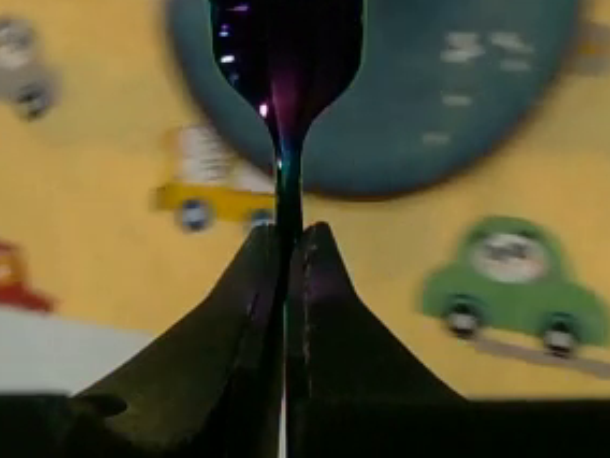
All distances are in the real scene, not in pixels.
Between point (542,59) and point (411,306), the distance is thirteen centimetres.
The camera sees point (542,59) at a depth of thirty-six centimetres.
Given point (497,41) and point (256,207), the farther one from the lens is point (256,207).
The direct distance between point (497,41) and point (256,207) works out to fifteen centimetres.
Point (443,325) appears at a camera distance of forty-one centimetres.
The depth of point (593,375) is thirty-eight centimetres.
